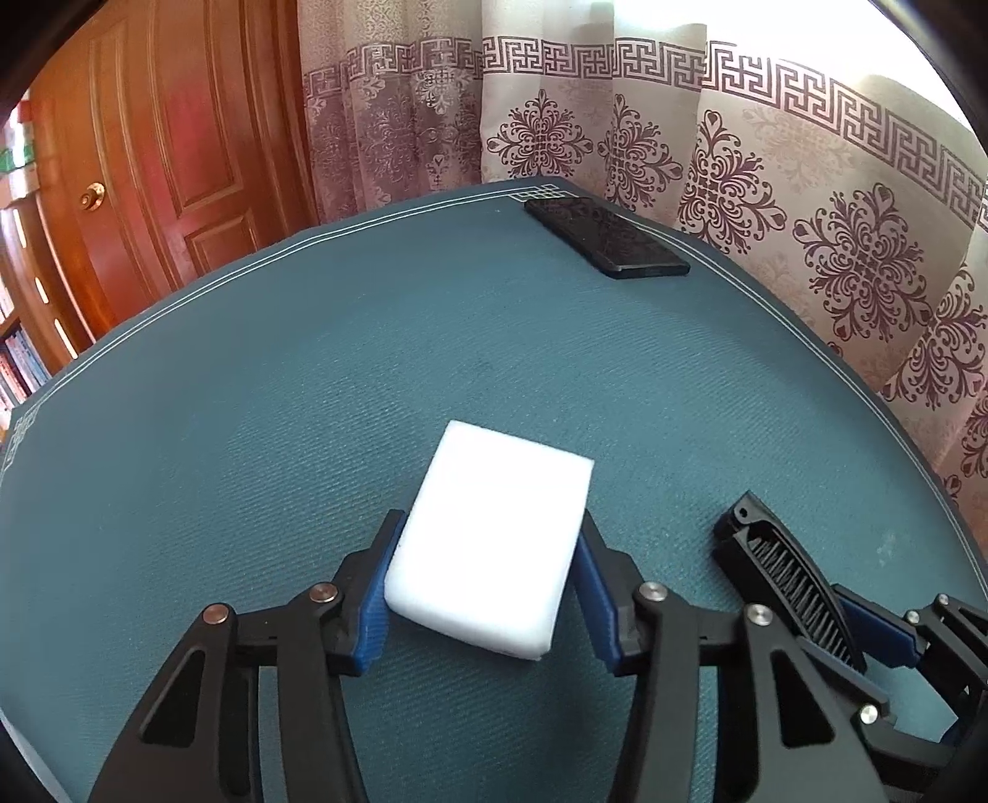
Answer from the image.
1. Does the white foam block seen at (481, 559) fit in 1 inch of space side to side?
Nope
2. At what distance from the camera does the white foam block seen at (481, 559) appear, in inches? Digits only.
3.6
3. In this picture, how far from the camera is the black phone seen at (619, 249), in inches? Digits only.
9.9
